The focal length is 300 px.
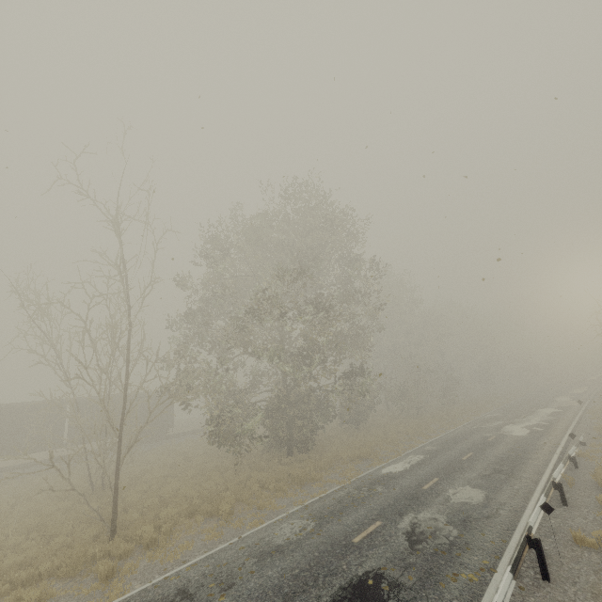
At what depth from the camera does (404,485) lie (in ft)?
43.6

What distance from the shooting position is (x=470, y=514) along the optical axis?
1031 cm

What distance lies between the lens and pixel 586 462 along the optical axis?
14898mm

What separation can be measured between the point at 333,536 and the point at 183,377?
12.4 m

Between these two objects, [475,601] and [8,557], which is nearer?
[475,601]

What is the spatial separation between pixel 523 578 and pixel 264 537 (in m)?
7.27

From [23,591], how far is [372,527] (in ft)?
33.4

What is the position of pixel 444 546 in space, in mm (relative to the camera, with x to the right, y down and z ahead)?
(4081, 6997, 8562)

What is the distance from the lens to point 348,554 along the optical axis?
28.0 ft

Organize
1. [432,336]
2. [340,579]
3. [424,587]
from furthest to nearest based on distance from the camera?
[432,336] > [340,579] > [424,587]

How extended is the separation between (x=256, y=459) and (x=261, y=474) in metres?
3.69

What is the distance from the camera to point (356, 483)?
47.5 feet

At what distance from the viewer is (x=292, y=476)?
1600 centimetres

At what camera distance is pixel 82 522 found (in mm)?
12812

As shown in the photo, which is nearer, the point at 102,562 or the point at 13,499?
the point at 102,562

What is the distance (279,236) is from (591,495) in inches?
736

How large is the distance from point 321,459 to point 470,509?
10.4 metres

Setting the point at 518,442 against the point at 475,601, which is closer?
the point at 475,601

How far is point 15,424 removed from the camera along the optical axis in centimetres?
2303

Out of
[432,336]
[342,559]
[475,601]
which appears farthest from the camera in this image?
[432,336]

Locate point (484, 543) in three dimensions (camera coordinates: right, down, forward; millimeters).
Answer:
(5274, 6947, 8633)

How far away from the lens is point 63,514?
1452 cm
